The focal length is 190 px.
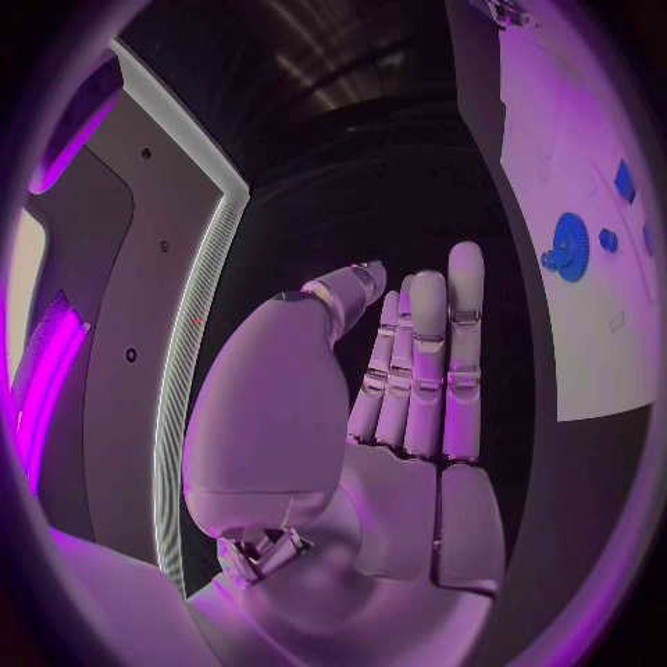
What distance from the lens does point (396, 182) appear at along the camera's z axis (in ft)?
2.775

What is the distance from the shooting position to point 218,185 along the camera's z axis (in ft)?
4.464

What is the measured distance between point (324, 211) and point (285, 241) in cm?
28.6

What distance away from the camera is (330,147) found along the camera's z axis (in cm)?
120.2

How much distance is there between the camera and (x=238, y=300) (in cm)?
118.4

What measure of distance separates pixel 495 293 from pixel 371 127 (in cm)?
128.0

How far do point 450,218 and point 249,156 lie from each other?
184.2 cm

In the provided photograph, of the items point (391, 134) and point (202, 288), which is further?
point (202, 288)

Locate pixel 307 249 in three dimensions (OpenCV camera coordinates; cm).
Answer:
(-15.5, -37.1, 99.4)

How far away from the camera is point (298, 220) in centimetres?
111.0

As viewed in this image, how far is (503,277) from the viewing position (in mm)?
525

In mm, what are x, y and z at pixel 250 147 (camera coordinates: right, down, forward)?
(-807, -1410, 1351)

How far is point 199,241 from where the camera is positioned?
4.221 feet

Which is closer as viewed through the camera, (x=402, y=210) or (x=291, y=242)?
(x=402, y=210)

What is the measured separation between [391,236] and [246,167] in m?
1.736

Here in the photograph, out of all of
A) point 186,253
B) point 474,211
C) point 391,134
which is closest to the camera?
point 474,211

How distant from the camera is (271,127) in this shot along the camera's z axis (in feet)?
3.869

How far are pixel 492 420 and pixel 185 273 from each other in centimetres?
193.8

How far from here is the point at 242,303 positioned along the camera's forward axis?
45.34 inches

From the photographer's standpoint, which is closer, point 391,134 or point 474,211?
point 474,211

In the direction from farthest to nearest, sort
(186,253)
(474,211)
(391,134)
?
1. (186,253)
2. (391,134)
3. (474,211)

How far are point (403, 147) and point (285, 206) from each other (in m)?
0.861

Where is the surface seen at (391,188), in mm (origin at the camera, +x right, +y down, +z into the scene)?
(287, -607, 850)
